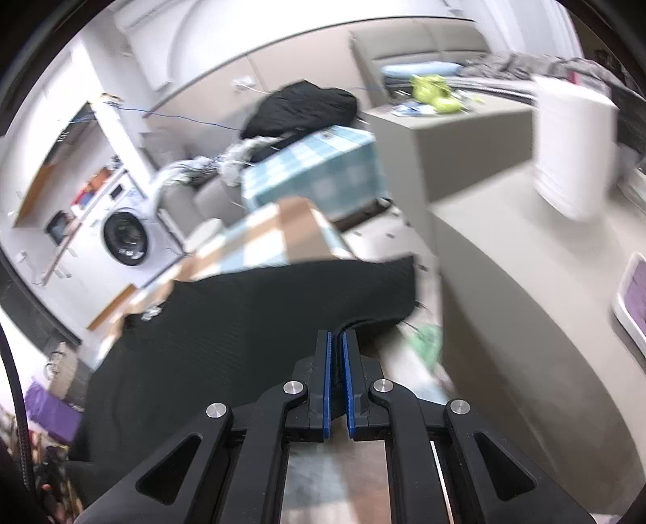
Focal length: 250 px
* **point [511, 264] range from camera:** 0.147 m
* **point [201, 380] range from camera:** 0.247 m
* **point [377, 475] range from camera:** 0.133 m
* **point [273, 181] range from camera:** 0.907 m
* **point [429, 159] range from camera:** 0.504 m
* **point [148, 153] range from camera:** 1.313 m
